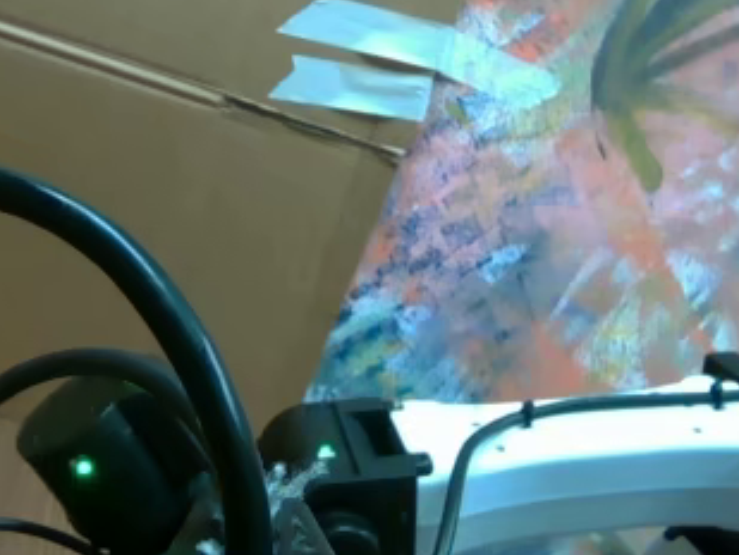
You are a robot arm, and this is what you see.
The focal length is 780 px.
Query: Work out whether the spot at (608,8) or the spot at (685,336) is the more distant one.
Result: The spot at (685,336) is farther.
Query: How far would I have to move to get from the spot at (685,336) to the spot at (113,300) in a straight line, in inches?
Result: They're about 30.2 inches apart.
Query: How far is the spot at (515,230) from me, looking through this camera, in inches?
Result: It's about 39.1 inches away.
